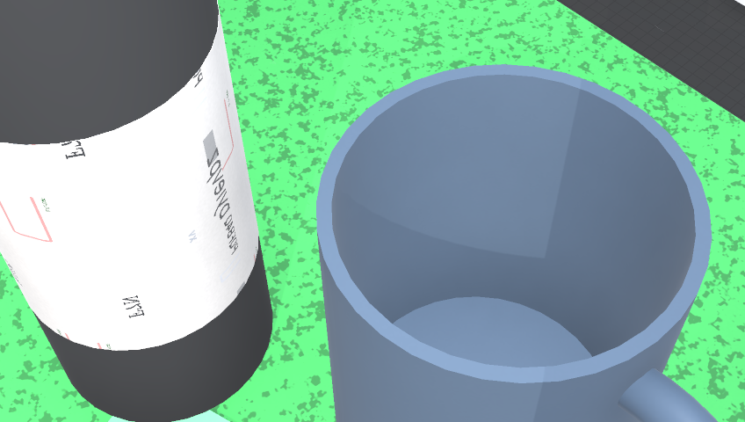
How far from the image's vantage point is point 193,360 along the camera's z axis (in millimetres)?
259

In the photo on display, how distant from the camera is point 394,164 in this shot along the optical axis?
236 mm

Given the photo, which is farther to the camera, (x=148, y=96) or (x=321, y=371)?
(x=321, y=371)

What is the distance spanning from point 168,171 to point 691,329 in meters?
0.163

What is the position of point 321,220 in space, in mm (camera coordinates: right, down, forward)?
(-10, 2, 202)

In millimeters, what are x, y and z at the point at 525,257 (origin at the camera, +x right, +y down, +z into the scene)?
(40, 12, 276)

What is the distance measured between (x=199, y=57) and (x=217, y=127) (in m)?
0.021

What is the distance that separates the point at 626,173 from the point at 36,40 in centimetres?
12.6

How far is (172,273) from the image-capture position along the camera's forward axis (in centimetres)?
22.8

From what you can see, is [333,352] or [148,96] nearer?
[148,96]

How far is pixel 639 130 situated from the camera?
0.217 meters

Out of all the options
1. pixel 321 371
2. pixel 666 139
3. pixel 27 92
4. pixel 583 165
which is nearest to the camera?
pixel 27 92

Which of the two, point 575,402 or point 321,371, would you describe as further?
point 321,371

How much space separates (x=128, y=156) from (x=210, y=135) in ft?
0.068

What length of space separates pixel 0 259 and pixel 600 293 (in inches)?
6.89

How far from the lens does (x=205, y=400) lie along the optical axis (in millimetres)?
276

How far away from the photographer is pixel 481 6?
14.72 inches

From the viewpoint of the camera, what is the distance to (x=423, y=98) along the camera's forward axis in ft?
0.736

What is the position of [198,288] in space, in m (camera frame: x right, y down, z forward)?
(-0.040, 0.018, 0.238)

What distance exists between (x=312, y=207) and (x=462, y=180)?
0.266 feet

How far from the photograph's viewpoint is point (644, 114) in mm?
216

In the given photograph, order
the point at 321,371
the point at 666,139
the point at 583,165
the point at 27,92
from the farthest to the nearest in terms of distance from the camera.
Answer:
the point at 321,371 > the point at 583,165 > the point at 666,139 > the point at 27,92

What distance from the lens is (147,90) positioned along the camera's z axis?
187 mm
